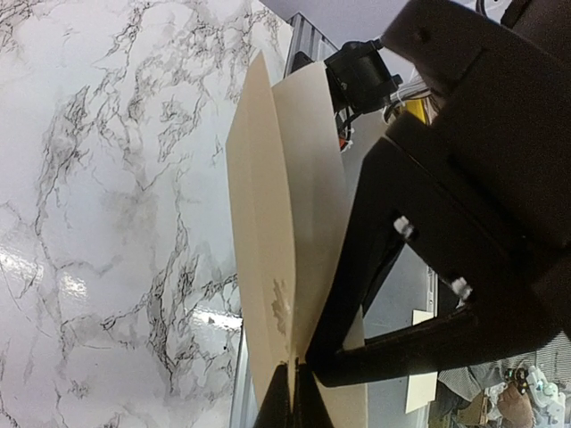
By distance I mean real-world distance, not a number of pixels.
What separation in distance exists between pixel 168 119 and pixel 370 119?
430mm

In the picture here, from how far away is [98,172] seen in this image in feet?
0.690

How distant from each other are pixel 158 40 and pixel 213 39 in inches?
3.08

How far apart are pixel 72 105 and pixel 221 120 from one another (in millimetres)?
158

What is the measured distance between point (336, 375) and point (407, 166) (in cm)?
7.3

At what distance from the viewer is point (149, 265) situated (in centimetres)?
23.1

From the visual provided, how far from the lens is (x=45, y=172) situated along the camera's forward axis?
0.583 ft

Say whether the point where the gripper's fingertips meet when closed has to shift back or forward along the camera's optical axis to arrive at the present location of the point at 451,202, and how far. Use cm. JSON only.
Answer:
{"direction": "back", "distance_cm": 3.7}

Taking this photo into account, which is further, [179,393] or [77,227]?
[179,393]

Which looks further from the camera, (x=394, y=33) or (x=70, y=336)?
(x=70, y=336)

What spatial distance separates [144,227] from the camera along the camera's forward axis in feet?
0.765

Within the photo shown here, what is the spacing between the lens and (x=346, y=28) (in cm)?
50.6

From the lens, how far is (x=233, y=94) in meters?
0.328

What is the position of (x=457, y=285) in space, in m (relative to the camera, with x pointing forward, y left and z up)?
(0.062, -0.038, -0.015)

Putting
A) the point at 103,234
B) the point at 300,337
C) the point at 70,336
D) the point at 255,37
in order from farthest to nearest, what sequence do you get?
the point at 255,37 > the point at 103,234 > the point at 70,336 > the point at 300,337

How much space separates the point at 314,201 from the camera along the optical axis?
0.095 metres

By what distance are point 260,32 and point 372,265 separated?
1.379ft

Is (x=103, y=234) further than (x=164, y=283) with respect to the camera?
No

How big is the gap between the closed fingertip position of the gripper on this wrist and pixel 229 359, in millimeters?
200

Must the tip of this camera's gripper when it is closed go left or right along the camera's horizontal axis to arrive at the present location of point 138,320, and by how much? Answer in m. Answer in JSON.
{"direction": "left", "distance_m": 0.125}

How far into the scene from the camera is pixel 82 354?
0.175m

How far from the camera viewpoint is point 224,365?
260 millimetres

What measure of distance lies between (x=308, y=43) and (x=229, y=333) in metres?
0.476

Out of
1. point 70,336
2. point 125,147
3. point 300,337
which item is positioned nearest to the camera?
point 300,337

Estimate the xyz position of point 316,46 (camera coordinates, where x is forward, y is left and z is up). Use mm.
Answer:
(489, -45, 317)

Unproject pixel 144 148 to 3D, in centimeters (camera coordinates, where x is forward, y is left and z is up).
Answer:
(24.3, 13.1, 6.4)

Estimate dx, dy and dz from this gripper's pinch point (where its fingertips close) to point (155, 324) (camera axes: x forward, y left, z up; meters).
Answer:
(0.131, 0.114, -0.033)
